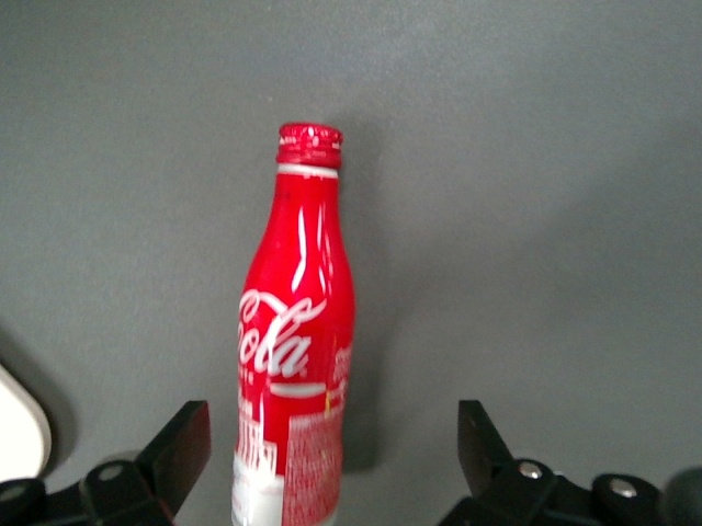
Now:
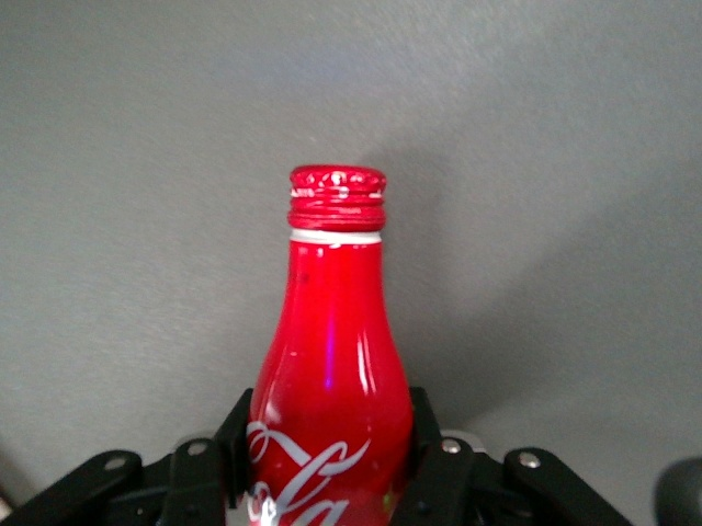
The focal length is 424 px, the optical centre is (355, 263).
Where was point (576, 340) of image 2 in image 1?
[458, 250]
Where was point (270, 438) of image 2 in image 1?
moved
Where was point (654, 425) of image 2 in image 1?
[511, 312]
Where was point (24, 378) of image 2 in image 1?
[37, 284]
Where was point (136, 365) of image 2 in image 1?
[131, 272]
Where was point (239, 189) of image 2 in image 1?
[214, 136]
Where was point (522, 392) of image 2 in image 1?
[421, 289]
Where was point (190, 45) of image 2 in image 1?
[176, 25]
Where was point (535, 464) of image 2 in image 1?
on the gripper
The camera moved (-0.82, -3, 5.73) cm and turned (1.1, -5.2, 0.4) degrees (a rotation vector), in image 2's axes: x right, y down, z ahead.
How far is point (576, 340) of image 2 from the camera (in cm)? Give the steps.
In image 1: (458, 250)
Lens distortion: small
With the camera's turn undone = (458, 250) rotated by (-1.1, 5.2, -0.4) degrees = (500, 257)
Shift in y = 257 - 340 = -83 px
Pixels from centre = 257 - 263 = -6 px
Depth = (focal length * move down - pixels from centre * move ahead) / shift = (424 * (-3) - (-6) * 5.73) / (-83) = (-1272 - (-34.38)) / (-83) = -1237.62 / (-83) = 14.9 cm
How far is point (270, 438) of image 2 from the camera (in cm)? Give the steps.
In image 1: it moved, so can't triangulate
Depth by eye: about 10.7 cm
